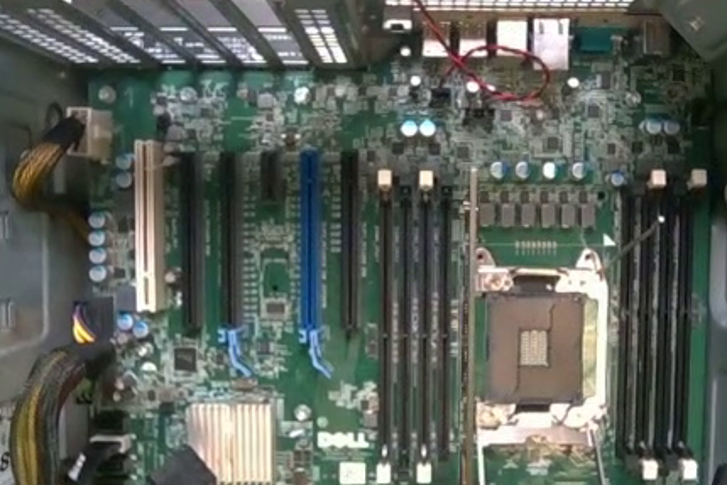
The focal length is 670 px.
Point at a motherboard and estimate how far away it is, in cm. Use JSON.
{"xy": [394, 281], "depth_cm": 35.0}
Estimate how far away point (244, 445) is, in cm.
34.8
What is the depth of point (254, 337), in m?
0.352
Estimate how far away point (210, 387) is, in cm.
35.3
